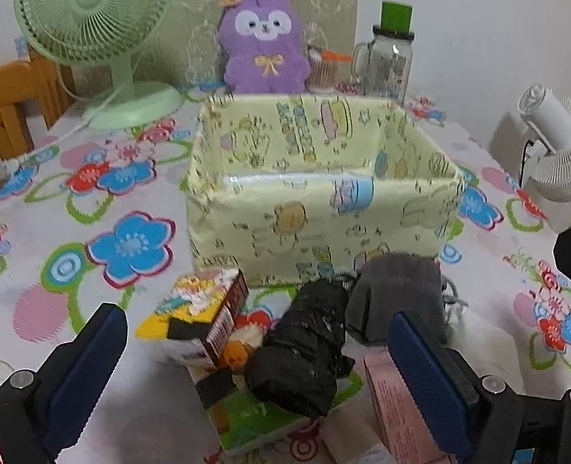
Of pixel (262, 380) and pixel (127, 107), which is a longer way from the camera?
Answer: Pixel (127, 107) sits farther back.
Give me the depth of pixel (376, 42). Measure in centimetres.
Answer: It's roughly 50 cm from the lens.
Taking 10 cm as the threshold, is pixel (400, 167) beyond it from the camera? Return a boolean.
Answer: true
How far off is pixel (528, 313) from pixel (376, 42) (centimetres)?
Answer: Somewhere around 46 cm.
